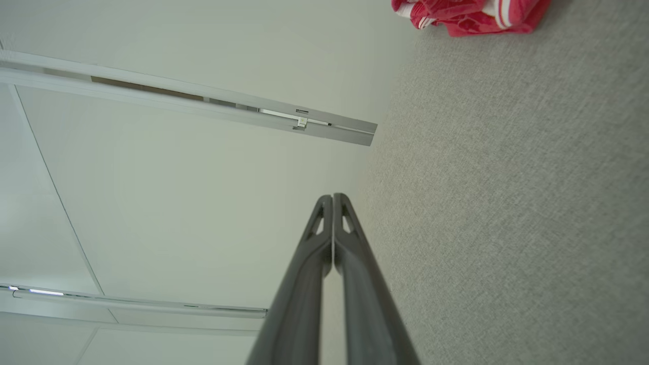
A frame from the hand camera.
Q: Quick one: depth of the point at x=162, y=249? No need to be exact.
A: 979 mm.
Q: does the point at x=530, y=205 sit closer to the lens than the point at x=271, y=289 does
A: yep
Q: I want to know how far the point at x=80, y=253 is from the camera. No need to be exact.
A: Approximately 949 mm.
Q: Relative to the camera, is the point at x=454, y=350 nearer than the point at x=487, y=351?
A: nope
